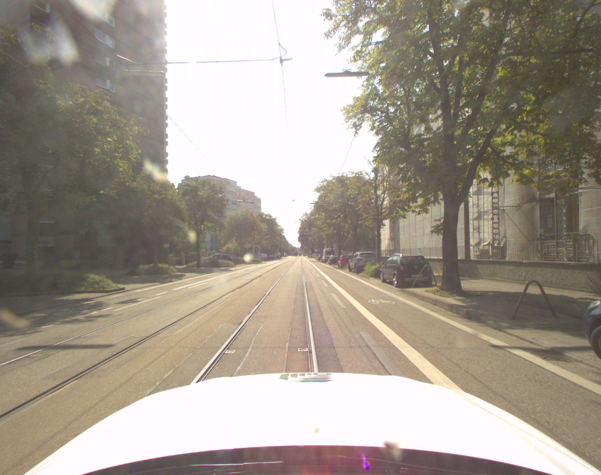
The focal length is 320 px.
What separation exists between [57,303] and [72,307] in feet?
4.40

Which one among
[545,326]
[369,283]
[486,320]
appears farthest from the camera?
[369,283]

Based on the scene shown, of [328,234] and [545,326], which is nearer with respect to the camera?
[545,326]

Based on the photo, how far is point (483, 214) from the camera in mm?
23591

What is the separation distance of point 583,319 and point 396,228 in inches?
2000

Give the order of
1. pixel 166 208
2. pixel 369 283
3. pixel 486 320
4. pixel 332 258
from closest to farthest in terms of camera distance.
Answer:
pixel 486 320, pixel 369 283, pixel 166 208, pixel 332 258

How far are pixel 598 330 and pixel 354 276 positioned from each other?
16.2m

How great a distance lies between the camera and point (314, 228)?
63.2 meters

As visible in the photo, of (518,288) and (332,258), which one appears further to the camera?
(332,258)

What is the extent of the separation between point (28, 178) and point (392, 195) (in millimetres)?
20465

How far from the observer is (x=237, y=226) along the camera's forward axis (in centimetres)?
6216

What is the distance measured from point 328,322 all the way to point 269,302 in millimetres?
3479

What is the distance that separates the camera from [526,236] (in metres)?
19.1

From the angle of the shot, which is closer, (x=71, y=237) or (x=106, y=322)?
(x=106, y=322)

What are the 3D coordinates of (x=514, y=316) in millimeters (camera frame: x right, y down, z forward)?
(4882, 1783, 7160)

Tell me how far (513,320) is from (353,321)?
3.53 meters

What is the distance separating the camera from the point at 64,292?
43.7 ft

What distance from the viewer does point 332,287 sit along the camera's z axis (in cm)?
1406

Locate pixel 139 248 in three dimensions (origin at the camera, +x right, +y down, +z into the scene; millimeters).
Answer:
(-18067, 1328, 35893)

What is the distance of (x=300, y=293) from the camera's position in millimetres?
11966

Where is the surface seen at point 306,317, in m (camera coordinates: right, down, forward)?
(0.14, 1.89, 7.54)

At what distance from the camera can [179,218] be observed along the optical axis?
27276 millimetres

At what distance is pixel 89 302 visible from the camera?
11182 mm
